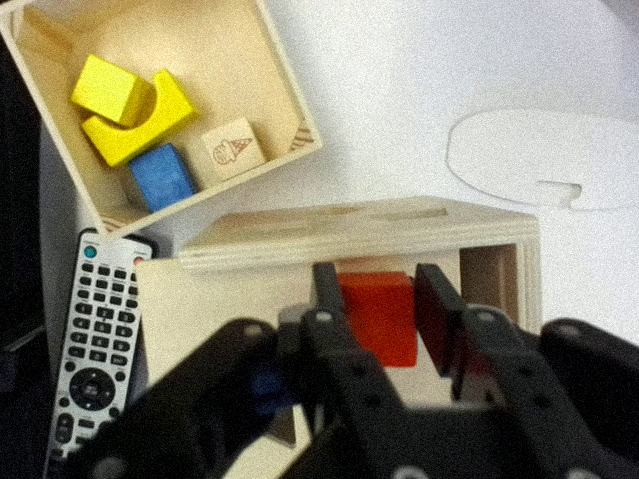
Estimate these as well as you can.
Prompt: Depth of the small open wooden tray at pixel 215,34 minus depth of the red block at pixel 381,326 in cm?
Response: 13.6

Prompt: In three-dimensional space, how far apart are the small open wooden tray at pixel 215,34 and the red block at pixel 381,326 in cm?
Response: 22.4

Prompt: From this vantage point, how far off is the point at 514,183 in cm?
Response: 32.8

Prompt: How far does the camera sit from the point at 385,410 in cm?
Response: 8.7

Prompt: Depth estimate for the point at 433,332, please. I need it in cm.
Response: 15.0

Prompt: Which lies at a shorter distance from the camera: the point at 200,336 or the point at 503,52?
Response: point at 200,336

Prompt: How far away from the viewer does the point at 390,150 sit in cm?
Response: 32.1

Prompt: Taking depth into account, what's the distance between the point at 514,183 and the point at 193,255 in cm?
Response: 23.2

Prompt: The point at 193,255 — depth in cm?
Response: 18.2

